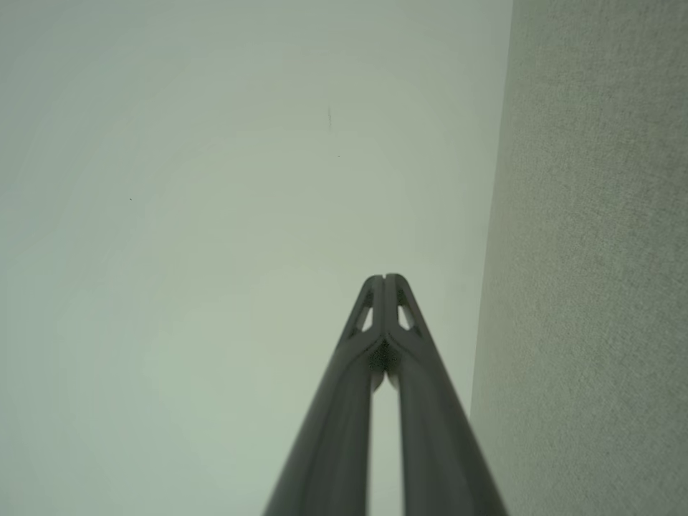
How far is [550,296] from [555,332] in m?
0.027

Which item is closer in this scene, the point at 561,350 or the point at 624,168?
the point at 624,168

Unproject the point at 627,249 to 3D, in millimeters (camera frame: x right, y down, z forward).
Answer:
(152, -4, 175)

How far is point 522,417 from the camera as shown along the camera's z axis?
1.063 feet

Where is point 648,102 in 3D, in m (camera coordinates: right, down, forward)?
(0.150, -0.076, 0.157)

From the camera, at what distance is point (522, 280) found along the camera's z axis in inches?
12.56

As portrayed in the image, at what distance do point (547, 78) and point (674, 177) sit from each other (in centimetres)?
14.9

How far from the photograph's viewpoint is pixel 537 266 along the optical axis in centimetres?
28.4

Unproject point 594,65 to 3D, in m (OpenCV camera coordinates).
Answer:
(0.152, -0.117, 0.197)

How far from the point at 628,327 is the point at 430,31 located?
46.1 cm

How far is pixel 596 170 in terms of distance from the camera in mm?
197

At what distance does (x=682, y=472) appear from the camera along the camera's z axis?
0.145m

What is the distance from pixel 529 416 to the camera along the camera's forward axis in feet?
1.017

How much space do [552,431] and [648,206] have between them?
196 mm

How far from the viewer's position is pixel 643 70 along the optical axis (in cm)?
15.9

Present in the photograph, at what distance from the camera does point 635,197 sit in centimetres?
16.8

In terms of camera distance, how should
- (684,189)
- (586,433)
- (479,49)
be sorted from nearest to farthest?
(684,189)
(586,433)
(479,49)

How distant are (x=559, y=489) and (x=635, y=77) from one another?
0.967 ft

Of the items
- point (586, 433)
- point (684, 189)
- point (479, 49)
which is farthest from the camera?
point (479, 49)

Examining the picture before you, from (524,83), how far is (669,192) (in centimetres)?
19.7

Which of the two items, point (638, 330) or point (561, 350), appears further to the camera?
point (561, 350)

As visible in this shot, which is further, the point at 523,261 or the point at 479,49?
the point at 479,49

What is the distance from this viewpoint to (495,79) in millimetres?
501
